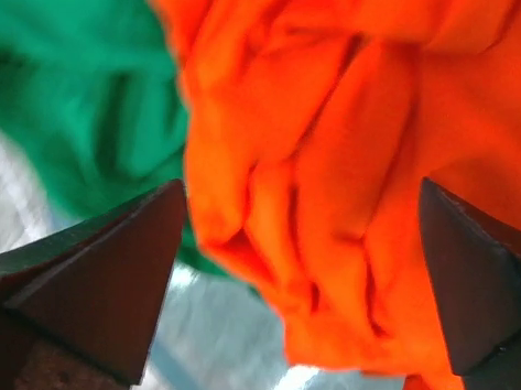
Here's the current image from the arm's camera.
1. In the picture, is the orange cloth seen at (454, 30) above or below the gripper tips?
The orange cloth seen at (454, 30) appears above the gripper tips in the picture.
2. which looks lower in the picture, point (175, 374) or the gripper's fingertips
Point (175, 374) is lower in the picture.
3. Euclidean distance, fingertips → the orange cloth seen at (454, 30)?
The orange cloth seen at (454, 30) is 7.3 centimetres away.
